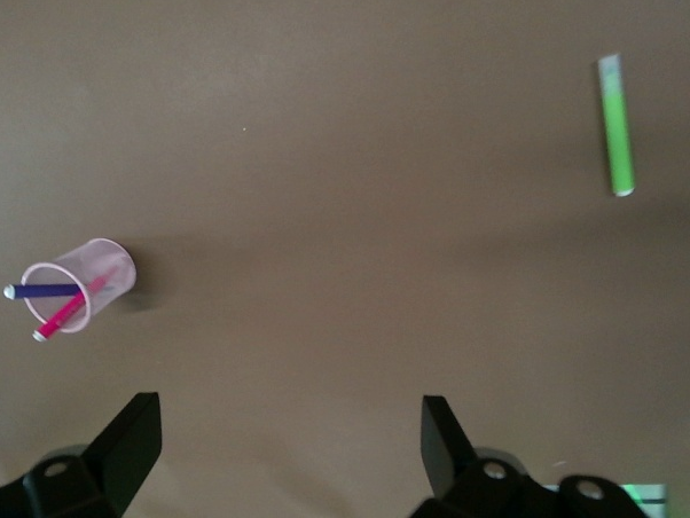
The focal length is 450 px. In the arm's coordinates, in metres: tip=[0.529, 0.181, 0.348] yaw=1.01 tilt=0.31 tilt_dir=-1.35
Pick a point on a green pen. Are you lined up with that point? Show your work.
Green pen: pixel (610, 65)
Going straight down, the gripper lands at: (384, 195)
Gap right in the picture ~ 0.202 m
Gap up in the picture ~ 0.131 m
Picture right, in the arm's axes = (cos(yaw), sin(yaw)) = (cos(1.01), sin(1.01)) = (0.532, 0.847)
Picture up, in the arm's axes = (-sin(yaw), cos(yaw)) = (-0.847, 0.532)
Move = gap right * picture right + gap up * picture up = 0.202 * (0.532, 0.847) + 0.131 * (-0.847, 0.532) = (-0.003, 0.241) m
New position = tip + move = (0.529, 0.181) + (-0.003, 0.241) = (0.526, 0.422) m
Length of the move = sqrt((-0.003)**2 + 0.241**2) = 0.241 m
Lined up (within 0.02 m)? 0.241 >= 0.02, so no
